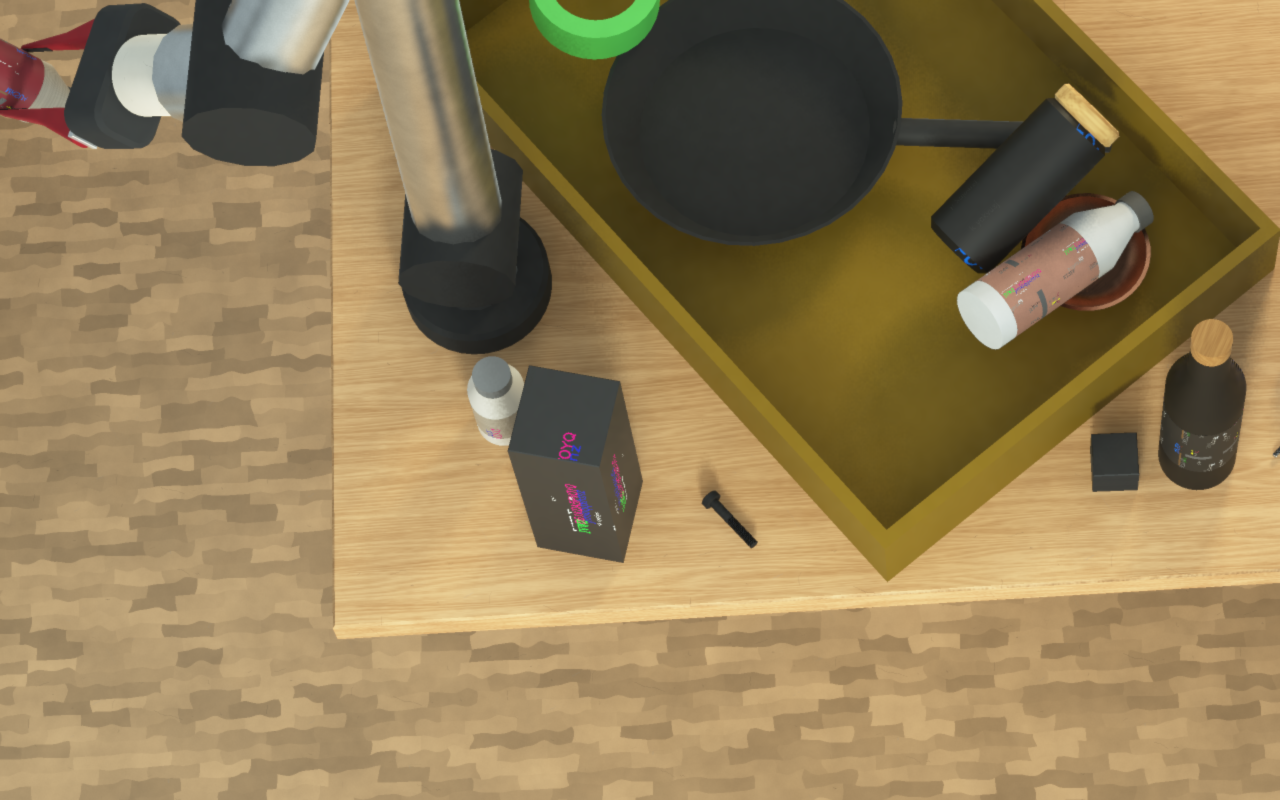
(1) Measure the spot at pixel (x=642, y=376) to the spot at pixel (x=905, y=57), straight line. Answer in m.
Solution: approximately 0.35 meters
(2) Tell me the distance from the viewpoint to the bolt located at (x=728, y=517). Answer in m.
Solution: approximately 3.08 meters
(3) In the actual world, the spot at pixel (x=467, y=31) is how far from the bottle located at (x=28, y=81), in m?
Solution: approximately 0.51 meters
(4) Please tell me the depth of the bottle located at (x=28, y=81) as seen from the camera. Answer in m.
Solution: approximately 2.86 meters
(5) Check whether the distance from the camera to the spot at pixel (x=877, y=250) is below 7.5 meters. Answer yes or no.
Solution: yes
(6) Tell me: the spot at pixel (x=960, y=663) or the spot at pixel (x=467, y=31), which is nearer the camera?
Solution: the spot at pixel (x=467, y=31)
